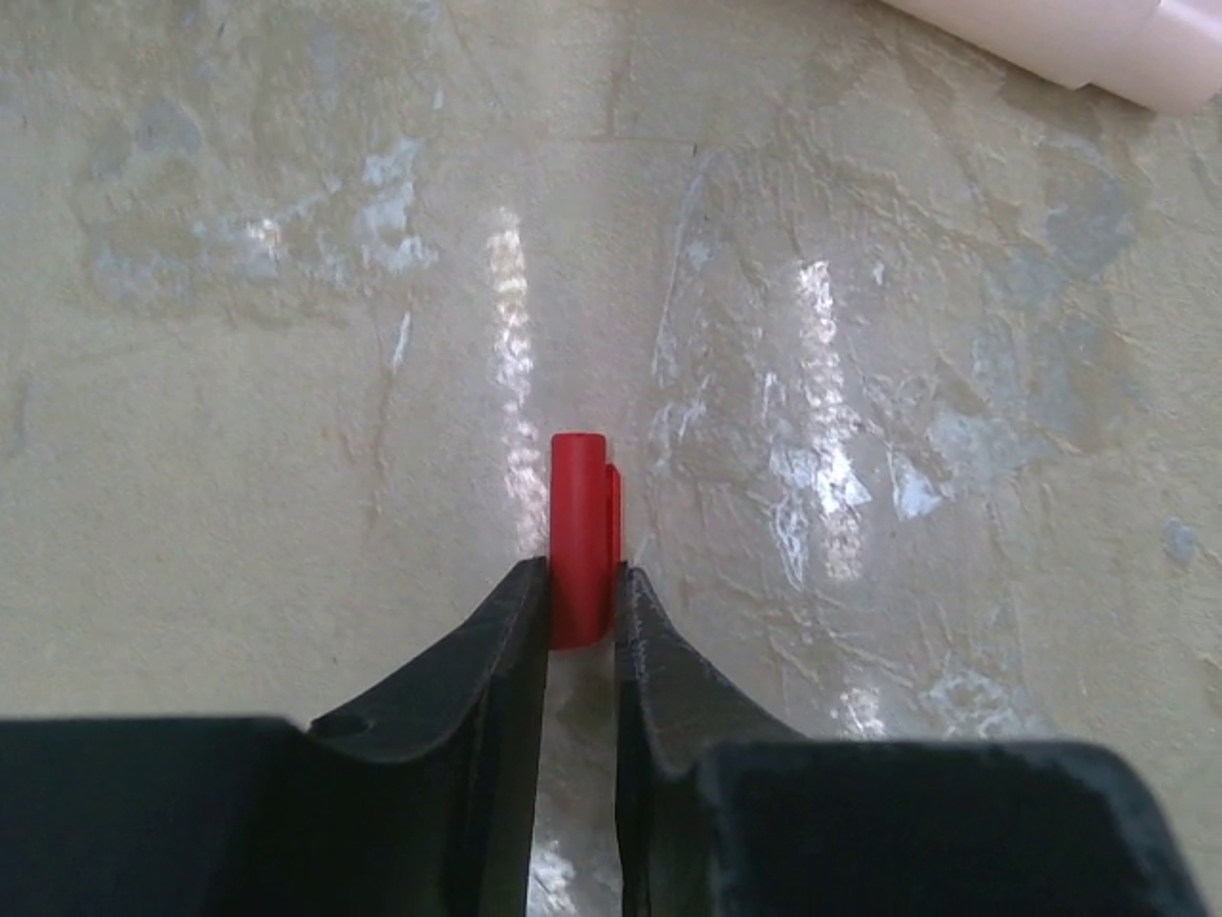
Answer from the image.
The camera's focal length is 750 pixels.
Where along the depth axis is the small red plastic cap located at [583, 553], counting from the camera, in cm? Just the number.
14.0
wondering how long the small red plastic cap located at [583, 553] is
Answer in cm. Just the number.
3.9
